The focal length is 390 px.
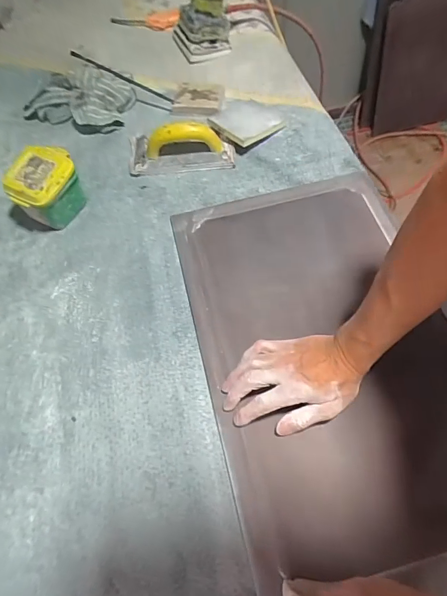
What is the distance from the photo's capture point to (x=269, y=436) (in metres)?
0.478

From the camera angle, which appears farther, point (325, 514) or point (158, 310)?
point (158, 310)

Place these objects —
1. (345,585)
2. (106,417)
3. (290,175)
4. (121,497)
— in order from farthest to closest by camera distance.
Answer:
(290,175), (106,417), (121,497), (345,585)

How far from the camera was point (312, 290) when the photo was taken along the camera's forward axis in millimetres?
571

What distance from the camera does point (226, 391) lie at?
501mm

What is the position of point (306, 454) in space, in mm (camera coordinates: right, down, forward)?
(99, 188, 471)

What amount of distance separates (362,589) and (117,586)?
0.256 meters

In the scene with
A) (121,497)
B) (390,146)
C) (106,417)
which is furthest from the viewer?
(390,146)

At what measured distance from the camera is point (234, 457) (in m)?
0.471

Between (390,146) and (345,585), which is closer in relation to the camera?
(345,585)

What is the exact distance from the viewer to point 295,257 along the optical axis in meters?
0.608

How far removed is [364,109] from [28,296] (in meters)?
1.735

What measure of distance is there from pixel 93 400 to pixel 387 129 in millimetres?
1749

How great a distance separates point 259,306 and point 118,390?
22.8cm

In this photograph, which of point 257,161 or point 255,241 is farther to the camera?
point 257,161

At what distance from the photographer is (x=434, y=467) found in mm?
454

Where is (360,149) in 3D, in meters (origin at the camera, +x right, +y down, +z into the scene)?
(0.605, -0.658, 1.733)

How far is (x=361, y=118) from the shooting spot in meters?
1.846

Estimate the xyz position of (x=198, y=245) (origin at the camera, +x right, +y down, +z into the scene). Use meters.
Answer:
(-0.040, -0.084, 0.628)

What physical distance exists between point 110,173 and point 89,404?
424 mm

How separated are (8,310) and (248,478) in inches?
17.07

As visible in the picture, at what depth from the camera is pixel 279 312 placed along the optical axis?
22.19 inches

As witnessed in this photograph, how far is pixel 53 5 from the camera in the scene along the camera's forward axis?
0.997 m
